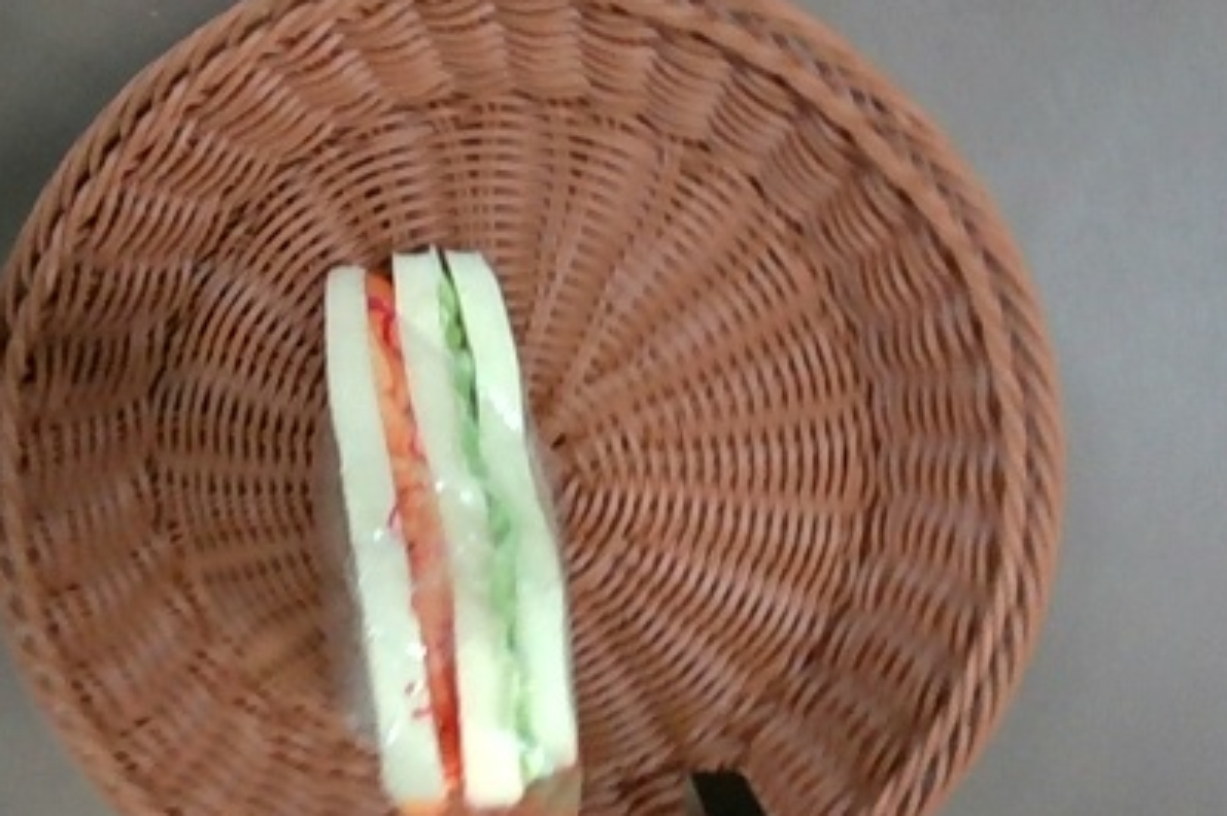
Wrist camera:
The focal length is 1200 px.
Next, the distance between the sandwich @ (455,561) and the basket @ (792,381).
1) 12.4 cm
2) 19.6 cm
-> 1
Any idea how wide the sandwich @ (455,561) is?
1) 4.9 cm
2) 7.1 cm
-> 1
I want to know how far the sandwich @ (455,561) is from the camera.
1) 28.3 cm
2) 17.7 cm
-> 1
